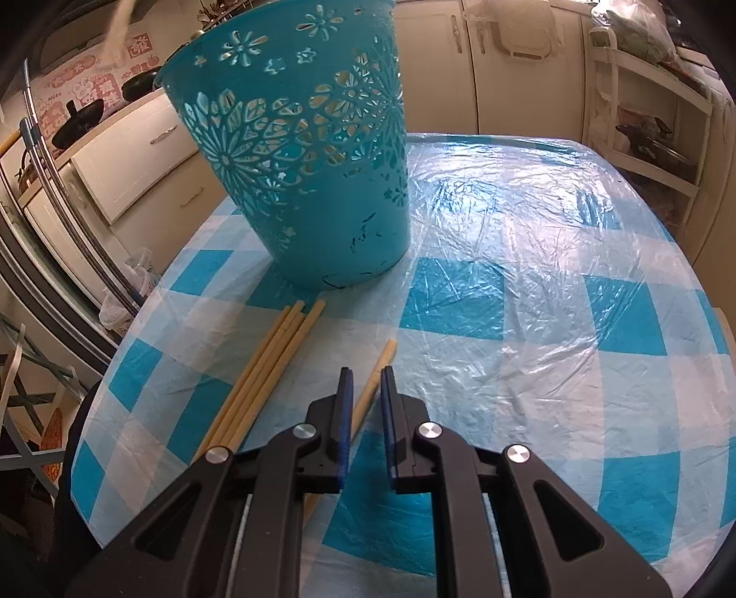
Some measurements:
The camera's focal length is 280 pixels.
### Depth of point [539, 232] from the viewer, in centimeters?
16.8

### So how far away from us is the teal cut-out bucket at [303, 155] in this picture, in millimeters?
104

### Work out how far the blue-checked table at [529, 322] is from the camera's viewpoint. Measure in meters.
0.130

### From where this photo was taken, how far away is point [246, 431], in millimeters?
123

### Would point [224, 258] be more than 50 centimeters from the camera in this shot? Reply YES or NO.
NO

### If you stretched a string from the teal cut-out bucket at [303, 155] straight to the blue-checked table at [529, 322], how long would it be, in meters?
0.134

